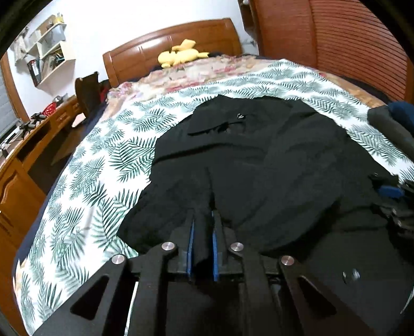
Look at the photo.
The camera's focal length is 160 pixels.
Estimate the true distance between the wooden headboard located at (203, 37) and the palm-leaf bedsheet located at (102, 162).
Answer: 162.5cm
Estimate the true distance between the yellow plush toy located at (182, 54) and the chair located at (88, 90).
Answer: 86.6cm
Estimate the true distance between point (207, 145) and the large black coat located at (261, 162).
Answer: 11.3cm
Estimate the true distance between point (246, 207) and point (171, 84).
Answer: 99.4cm
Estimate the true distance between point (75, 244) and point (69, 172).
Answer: 35.0cm
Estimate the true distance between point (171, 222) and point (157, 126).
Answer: 36.6cm
